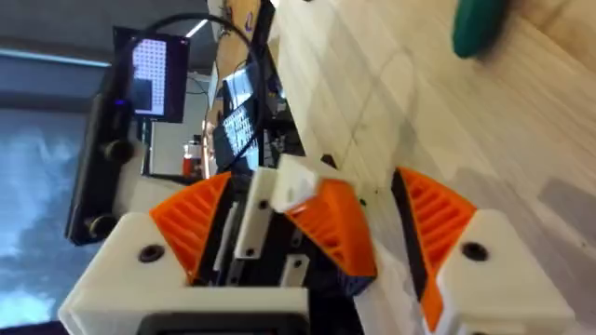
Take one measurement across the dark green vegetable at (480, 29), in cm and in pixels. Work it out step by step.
Actual size ≈ 4.0 cm
Opposite edges: (453, 29), (501, 29)
Apparent size = 501 - 453 = 48 px
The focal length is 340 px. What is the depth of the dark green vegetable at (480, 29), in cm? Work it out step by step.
Distance = focal length * actual size / apparent size = 340 * 4.0 / 48 = 28.3 cm
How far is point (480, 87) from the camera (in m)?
0.296
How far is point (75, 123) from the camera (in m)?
2.849
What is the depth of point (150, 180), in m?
0.282
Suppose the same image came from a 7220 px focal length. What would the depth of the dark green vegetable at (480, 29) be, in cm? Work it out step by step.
Distance = focal length * actual size / apparent size = 7220 * 4.0 / 48 = 601.7 cm
